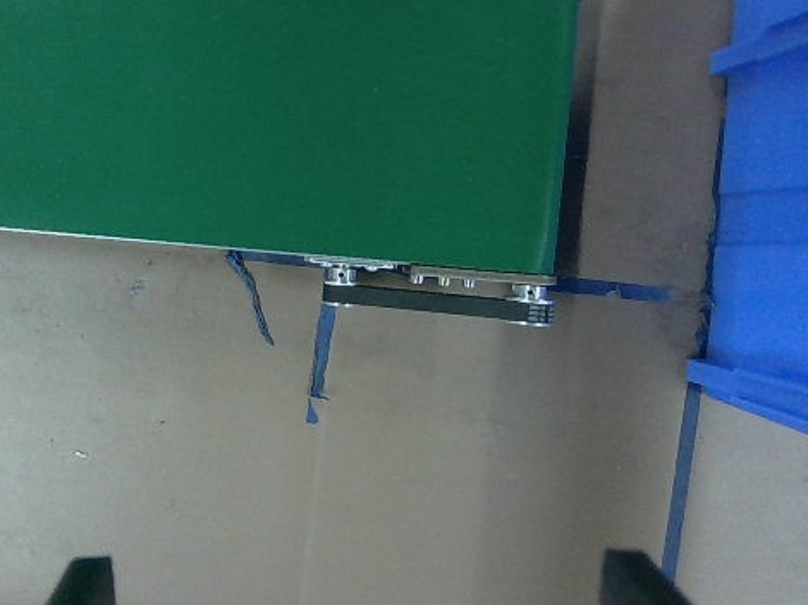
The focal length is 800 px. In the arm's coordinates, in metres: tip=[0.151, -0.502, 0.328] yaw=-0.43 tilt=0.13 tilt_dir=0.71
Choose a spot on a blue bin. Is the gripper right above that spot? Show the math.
Blue bin: pixel (774, 348)
Going straight down, the gripper lands at: (286, 383)
Error right in the picture ≈ 0.260 m
Error up in the picture ≈ 0.020 m
Picture right, in the arm's axes = (cos(yaw), sin(yaw)) = (cos(-0.43), sin(-0.43)) = (0.909, -0.417)
Picture up, in the arm's axes = (-sin(yaw), cos(yaw)) = (0.417, 0.909)
Move = error right × picture right + error up × picture up = 0.260 × (0.909, -0.417) + 0.020 × (0.417, 0.909) = (0.245, -0.090) m
New position = tip + move = (0.151, -0.502) + (0.245, -0.090) = (0.396, -0.592) m
Distance to move = √(0.245² + (-0.090)²) = 0.261 m
Lined up (within 0.02 m)? 0.261 ≥ 0.02, so no
